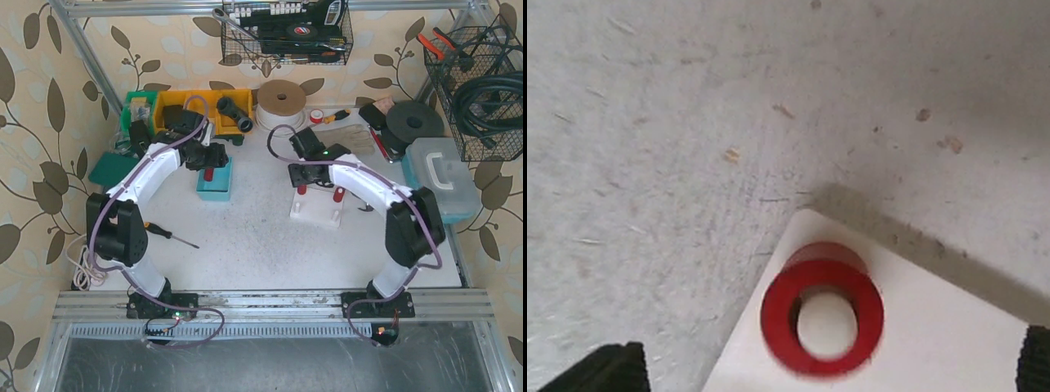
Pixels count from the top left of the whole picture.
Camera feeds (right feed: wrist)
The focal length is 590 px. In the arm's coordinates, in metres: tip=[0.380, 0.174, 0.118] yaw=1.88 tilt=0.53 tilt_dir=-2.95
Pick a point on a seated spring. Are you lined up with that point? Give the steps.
Seated spring: pixel (823, 319)
Going straight down, the gripper lands at: (815, 316)
Offset right in the image ≈ 0.002 m
Offset up in the image ≈ -0.001 m
Image right, in the arm's axes = (cos(yaw), sin(yaw)) = (cos(1.88), sin(1.88)) = (-0.304, 0.953)
Image up, in the arm's axes = (-sin(yaw), cos(yaw)) = (-0.953, -0.304)
Move = offset right * image right + offset up * image up = 0.002 * (-0.304, 0.953) + (-0.001) * (-0.953, -0.304) = (0.000, 0.002) m
Target = tip + move = (0.380, 0.174) + (0.000, 0.002) = (0.380, 0.176) m
Distance to move = sqrt(0.000^2 + 0.002^2) = 0.002 m
Lined up (within 0.02 m)? 0.002 < 0.02, so yes
